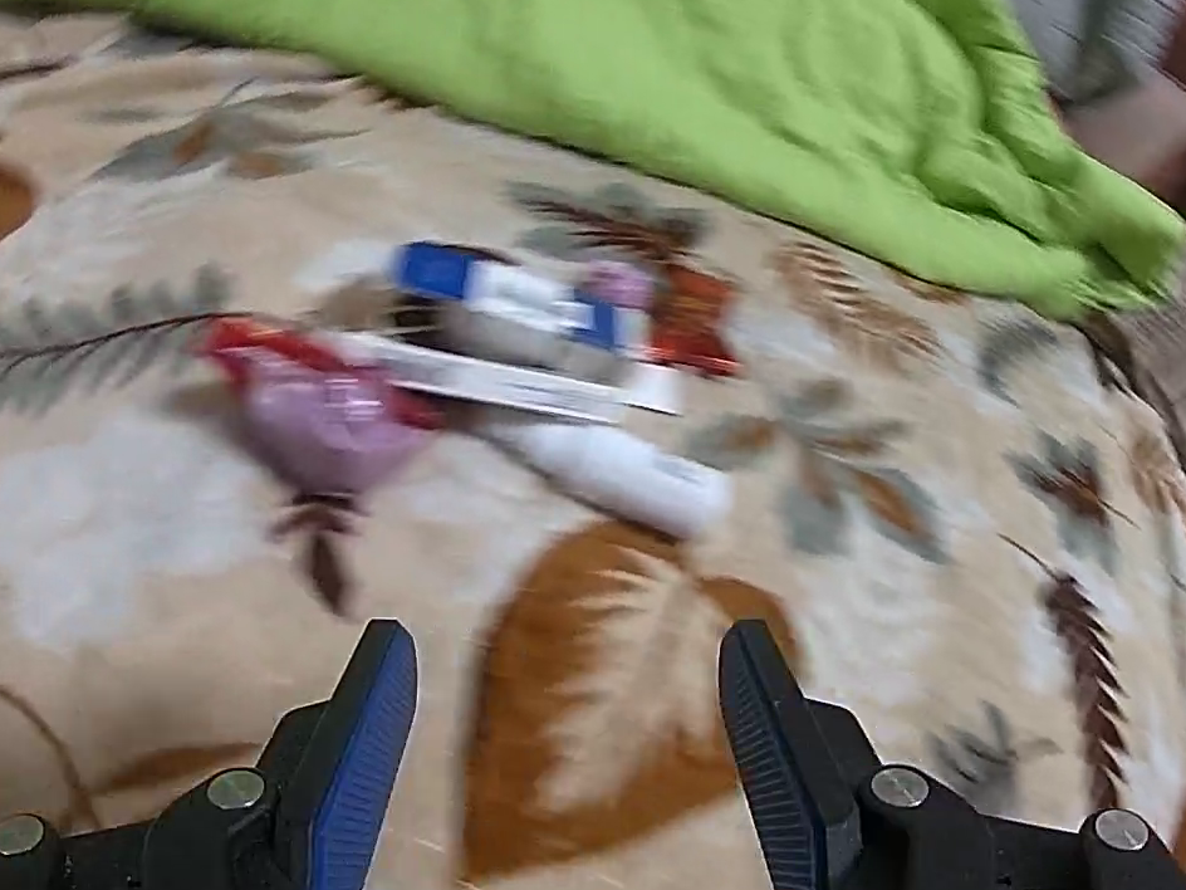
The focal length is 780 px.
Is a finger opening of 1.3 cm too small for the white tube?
yes
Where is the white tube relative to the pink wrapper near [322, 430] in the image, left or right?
right
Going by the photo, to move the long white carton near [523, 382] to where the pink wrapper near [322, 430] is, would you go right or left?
left
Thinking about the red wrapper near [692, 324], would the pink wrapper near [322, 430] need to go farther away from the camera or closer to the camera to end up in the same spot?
farther
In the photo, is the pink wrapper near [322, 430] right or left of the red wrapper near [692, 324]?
left
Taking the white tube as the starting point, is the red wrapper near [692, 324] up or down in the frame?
up
